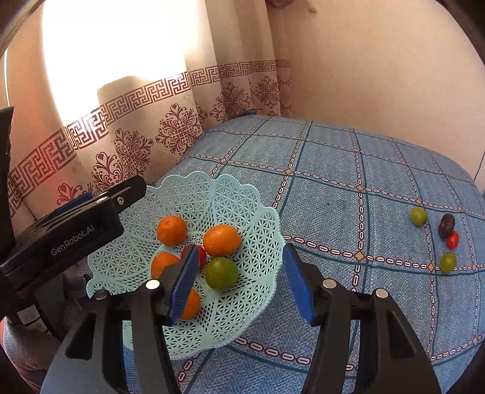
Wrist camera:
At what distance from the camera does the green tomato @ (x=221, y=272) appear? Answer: 16.4 centimeters
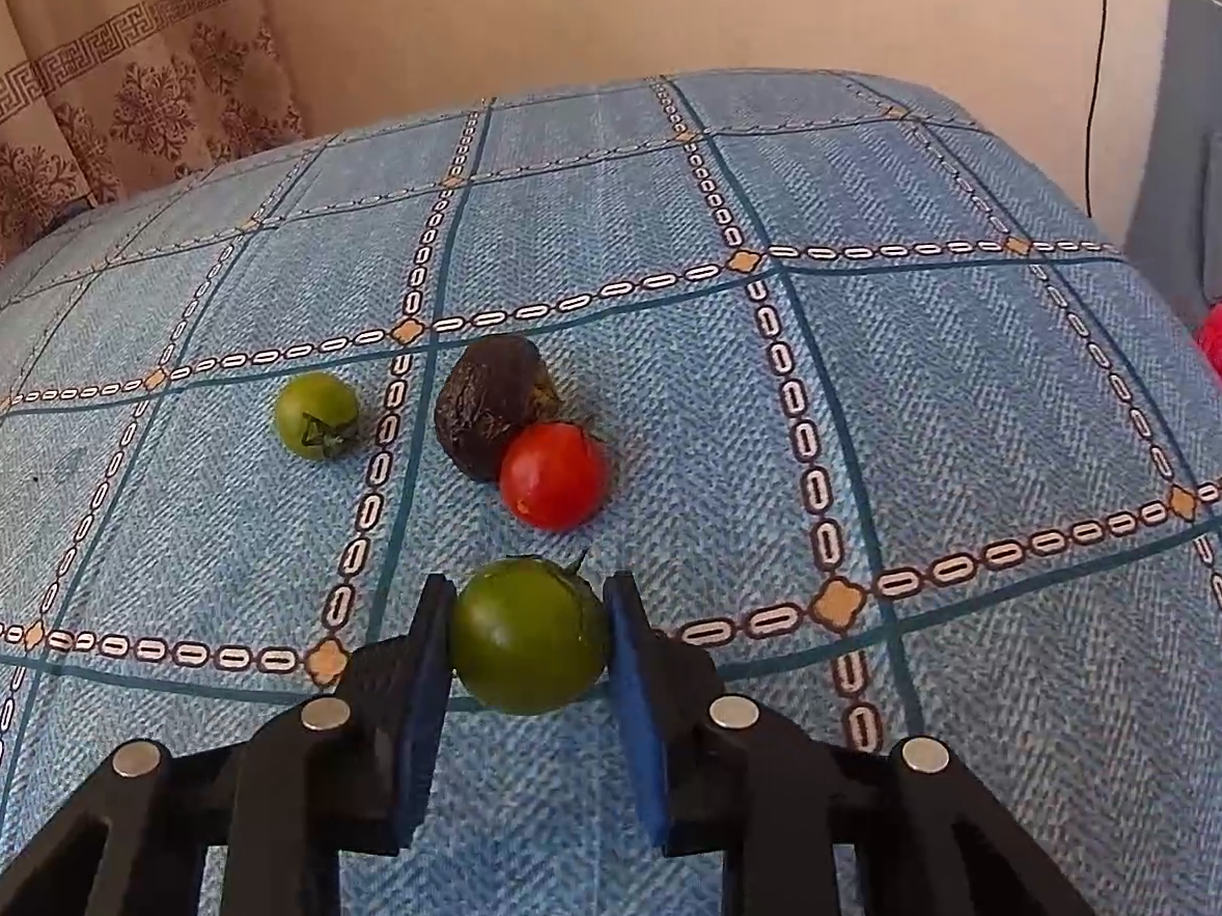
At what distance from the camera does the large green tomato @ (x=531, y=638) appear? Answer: 10.4 centimeters
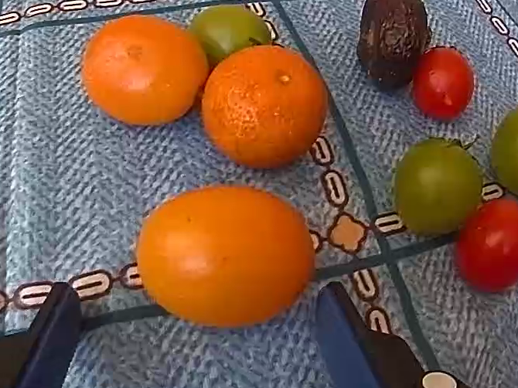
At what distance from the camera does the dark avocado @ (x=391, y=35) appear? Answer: 15.6 centimeters
